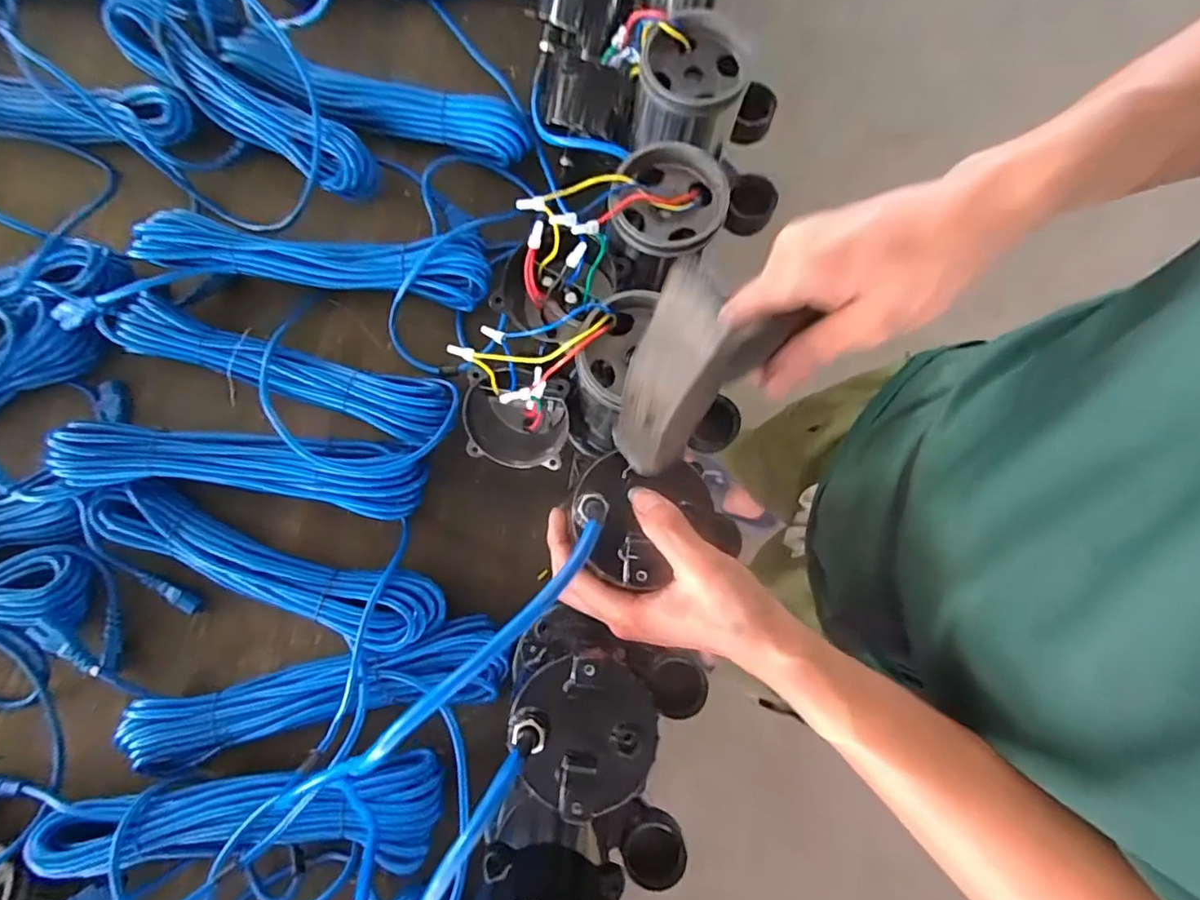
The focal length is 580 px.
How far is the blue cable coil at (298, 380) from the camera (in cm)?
58.9
